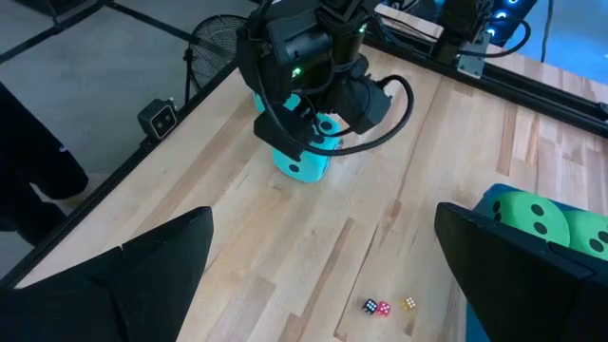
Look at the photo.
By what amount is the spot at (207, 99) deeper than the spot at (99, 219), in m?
Approximately 0.139 metres.
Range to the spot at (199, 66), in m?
Depth: 1.409 metres.
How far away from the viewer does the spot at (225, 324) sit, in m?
The camera is 0.367 metres from the spot at (225, 324).
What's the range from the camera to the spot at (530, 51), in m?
The spot at (530, 51) sits about 0.804 metres away.
